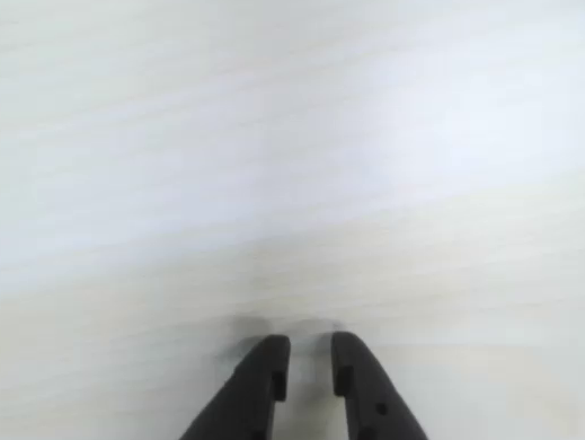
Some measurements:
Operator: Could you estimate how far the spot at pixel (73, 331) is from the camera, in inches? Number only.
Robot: 5.0
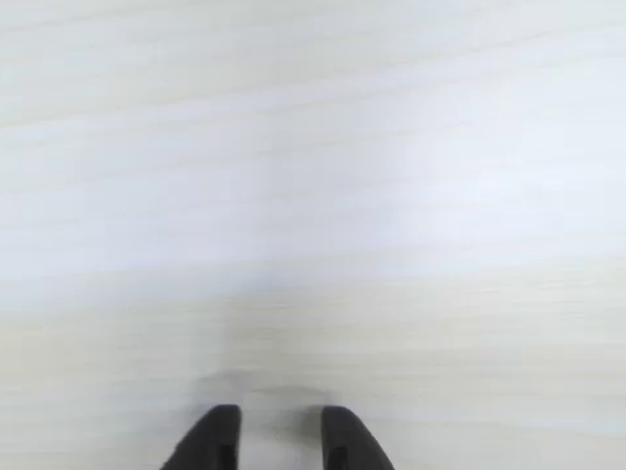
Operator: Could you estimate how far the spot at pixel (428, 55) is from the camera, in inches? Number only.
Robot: 5.1
